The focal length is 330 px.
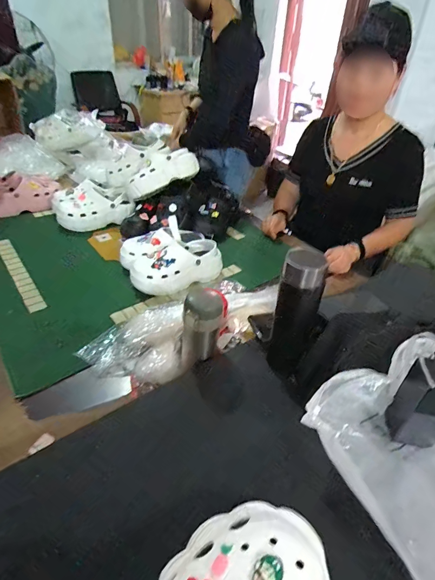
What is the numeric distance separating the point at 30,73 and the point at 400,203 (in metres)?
2.463

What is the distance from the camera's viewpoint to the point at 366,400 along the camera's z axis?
46.3 cm

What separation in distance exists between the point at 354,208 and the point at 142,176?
68.7 centimetres

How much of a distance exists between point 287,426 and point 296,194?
3.434 feet

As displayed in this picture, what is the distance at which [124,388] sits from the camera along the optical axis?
0.653 m

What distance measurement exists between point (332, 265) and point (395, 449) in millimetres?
577

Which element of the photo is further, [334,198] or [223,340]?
[334,198]

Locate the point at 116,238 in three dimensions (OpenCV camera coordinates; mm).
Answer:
(-327, -165, 1066)

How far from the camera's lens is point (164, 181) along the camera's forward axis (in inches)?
41.94

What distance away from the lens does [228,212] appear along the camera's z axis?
1127 mm

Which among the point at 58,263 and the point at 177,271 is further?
the point at 58,263

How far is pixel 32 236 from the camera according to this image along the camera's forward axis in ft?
3.599

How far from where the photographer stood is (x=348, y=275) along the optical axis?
1005mm

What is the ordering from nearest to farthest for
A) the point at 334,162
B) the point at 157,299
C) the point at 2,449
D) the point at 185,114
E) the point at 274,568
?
the point at 274,568
the point at 2,449
the point at 157,299
the point at 334,162
the point at 185,114

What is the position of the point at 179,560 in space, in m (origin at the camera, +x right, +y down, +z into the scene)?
(-0.036, 0.253, 0.309)

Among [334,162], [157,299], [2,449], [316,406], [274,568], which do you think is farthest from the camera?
[334,162]

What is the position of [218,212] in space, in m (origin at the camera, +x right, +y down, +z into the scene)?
(0.003, -0.257, 1.104)

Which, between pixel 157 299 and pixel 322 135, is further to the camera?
pixel 322 135

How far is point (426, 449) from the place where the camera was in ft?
1.499

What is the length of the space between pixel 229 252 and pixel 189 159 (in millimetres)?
330

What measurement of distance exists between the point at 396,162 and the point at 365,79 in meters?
0.253

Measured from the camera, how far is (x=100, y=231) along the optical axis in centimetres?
107.3

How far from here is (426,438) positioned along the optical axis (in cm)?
44.0
